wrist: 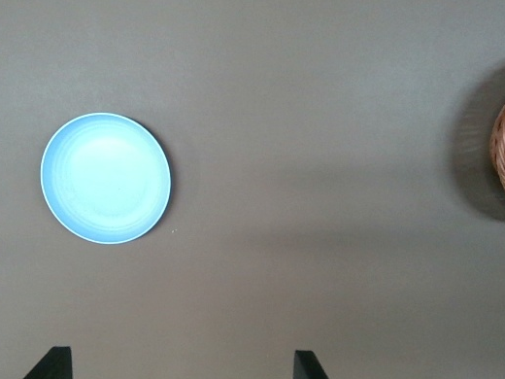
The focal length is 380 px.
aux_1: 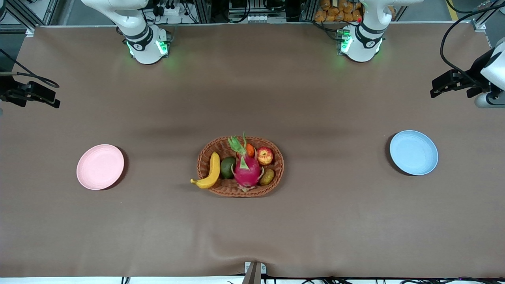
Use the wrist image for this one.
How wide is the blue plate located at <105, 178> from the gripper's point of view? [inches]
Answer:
7.8 in.
